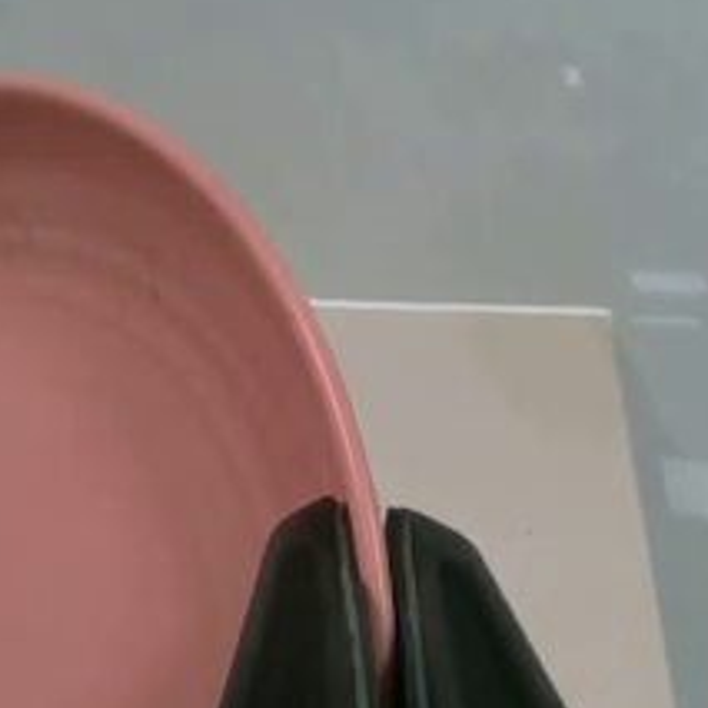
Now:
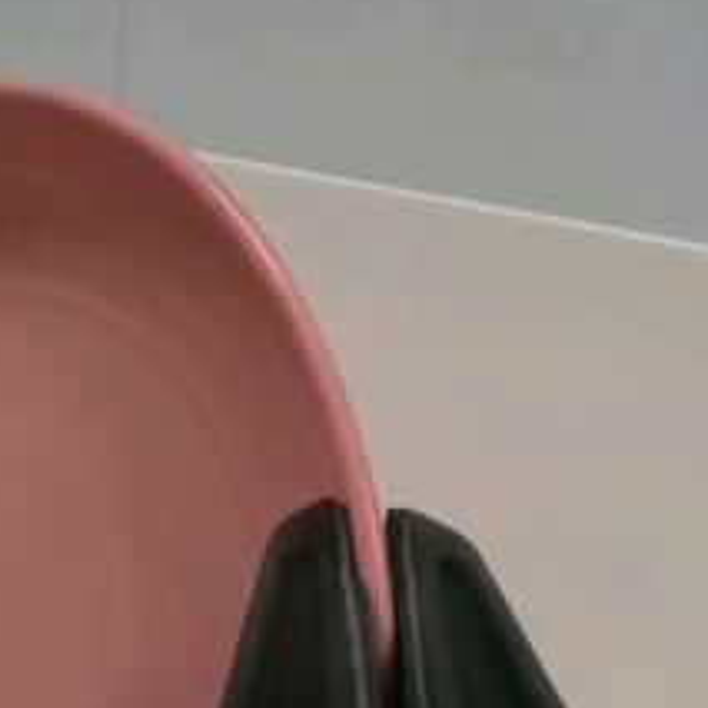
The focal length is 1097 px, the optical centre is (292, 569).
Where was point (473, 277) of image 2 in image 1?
hidden
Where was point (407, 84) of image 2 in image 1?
hidden
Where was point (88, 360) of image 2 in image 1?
moved
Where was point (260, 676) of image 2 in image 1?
on the gripper
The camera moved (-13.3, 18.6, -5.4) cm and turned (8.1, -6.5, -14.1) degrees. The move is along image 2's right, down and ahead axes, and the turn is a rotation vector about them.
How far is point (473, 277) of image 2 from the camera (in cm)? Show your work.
Match in image 1: hidden, so can't triangulate
Depth by eye ≈ 71.5 cm
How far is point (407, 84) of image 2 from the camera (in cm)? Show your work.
Match in image 1: hidden, so can't triangulate
Depth by eye ≈ 79.1 cm
